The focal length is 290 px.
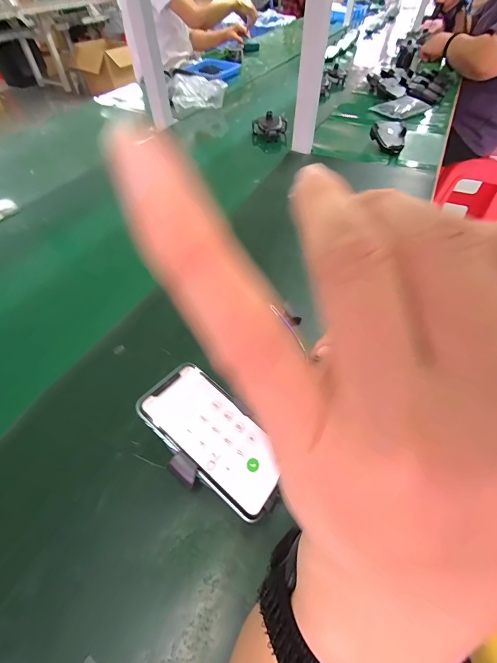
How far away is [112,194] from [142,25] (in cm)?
38.3

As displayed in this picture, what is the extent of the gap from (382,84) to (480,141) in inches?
21.32

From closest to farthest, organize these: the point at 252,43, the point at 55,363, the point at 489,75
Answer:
the point at 55,363, the point at 489,75, the point at 252,43

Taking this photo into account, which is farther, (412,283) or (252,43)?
(252,43)

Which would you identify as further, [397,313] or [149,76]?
[149,76]

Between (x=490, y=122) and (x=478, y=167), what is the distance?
0.174 m

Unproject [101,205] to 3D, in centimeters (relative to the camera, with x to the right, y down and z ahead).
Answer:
(-32.3, -27.7, 64.3)

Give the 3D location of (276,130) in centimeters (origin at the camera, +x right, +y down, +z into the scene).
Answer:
(7.2, -51.7, 75.2)

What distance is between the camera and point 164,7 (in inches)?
41.63

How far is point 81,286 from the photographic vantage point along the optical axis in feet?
2.103

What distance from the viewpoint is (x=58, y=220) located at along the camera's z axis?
586 mm

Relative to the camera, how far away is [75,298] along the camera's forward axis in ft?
2.103

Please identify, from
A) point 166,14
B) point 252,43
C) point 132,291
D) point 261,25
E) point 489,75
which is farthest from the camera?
point 261,25

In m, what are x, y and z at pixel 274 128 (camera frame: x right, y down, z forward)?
(0.067, -0.527, 0.757)

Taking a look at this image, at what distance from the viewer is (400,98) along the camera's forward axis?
0.879 meters

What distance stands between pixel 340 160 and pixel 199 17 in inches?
35.67

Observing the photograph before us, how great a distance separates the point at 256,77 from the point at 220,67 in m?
0.147

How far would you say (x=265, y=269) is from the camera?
642 mm

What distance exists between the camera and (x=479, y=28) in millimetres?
987

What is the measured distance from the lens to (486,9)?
1.004m

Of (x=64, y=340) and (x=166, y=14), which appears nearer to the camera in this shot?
(x=64, y=340)

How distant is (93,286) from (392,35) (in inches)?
95.01

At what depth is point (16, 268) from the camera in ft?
1.866
